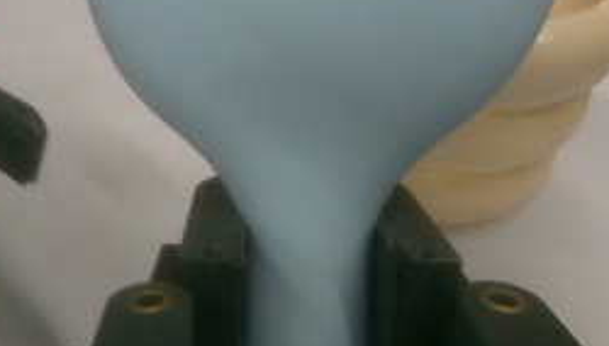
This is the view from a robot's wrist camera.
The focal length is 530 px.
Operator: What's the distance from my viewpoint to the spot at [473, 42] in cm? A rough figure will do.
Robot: 8 centimetres.
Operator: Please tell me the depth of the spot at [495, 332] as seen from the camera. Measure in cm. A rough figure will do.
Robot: 7 centimetres.
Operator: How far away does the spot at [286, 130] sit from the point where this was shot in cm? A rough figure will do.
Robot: 8 centimetres.
